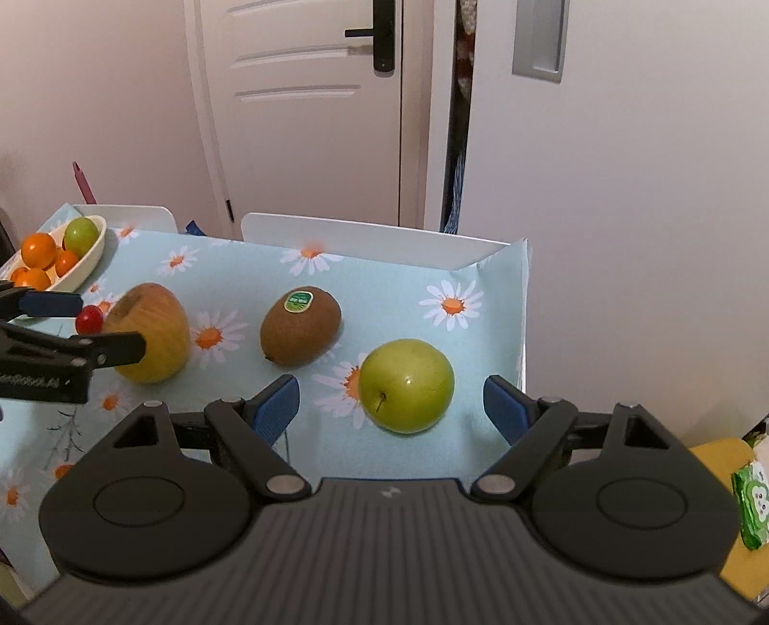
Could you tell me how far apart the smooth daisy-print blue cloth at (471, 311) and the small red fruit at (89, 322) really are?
33.9cm
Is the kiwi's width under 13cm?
yes
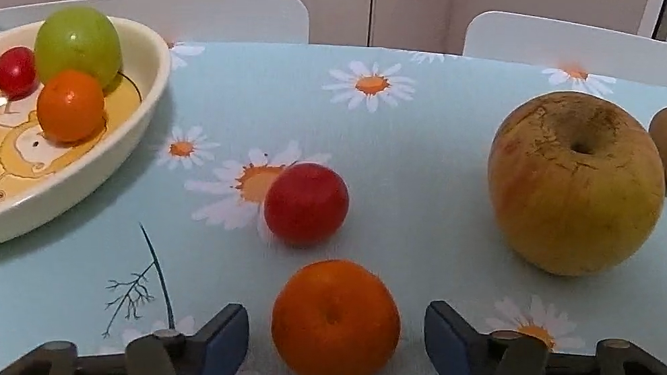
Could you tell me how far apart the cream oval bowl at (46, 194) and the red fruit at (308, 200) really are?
10.0cm
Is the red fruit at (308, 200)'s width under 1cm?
no
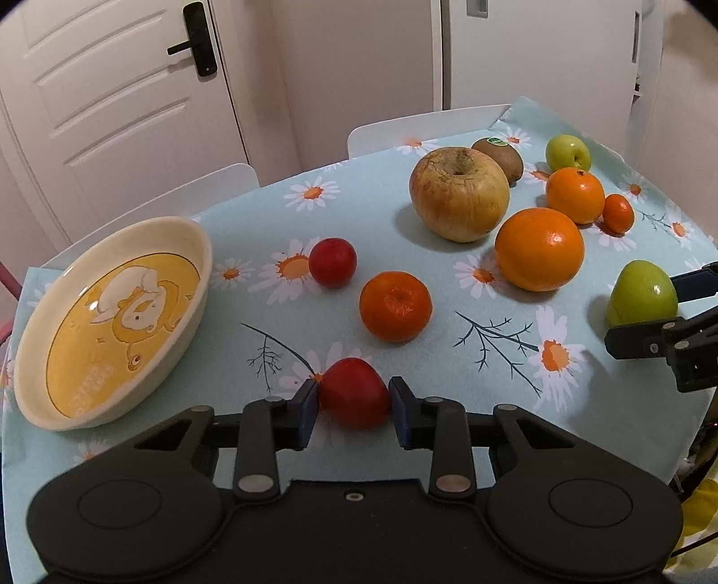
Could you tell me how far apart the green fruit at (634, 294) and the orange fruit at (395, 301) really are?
14.1cm
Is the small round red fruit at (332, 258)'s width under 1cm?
no
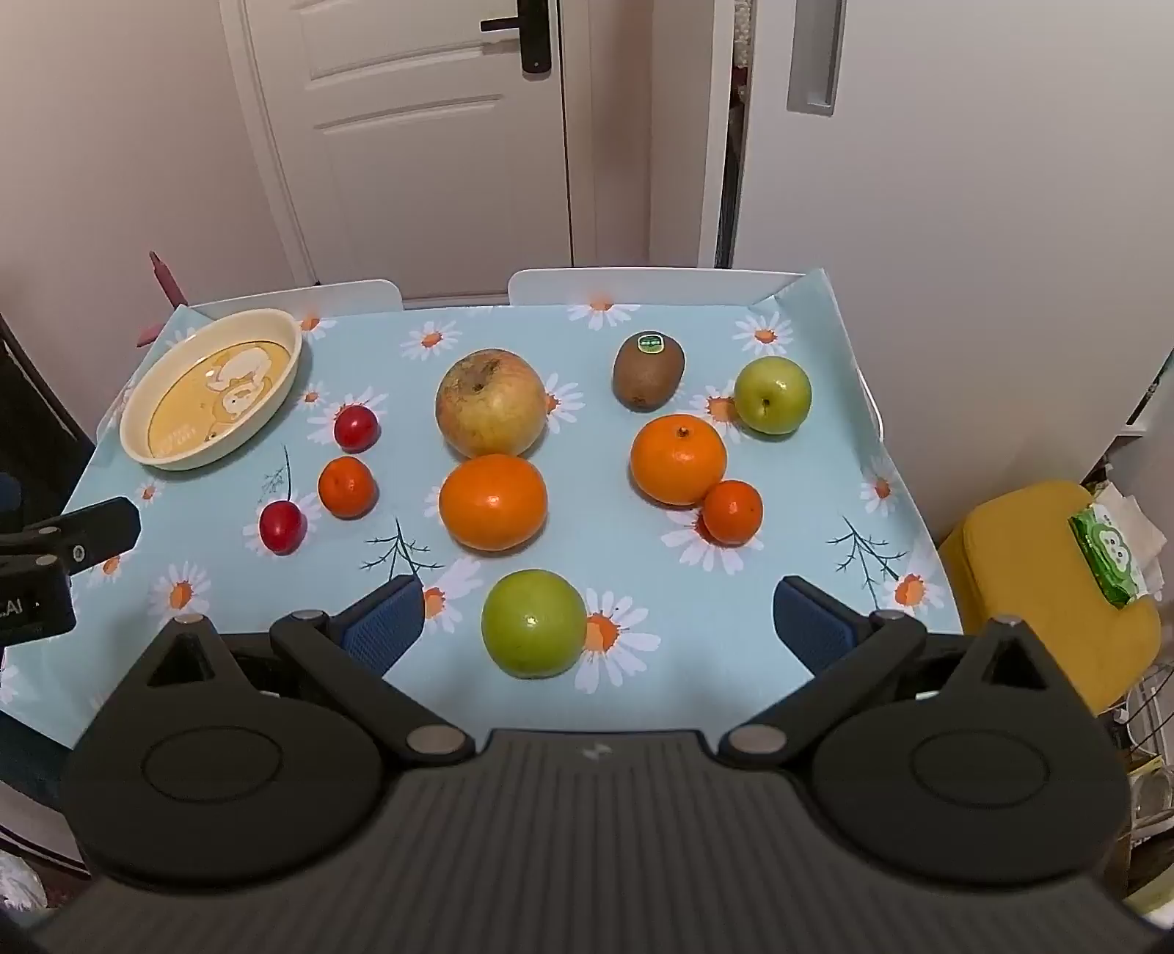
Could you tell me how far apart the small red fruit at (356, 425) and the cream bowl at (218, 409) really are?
17.3cm
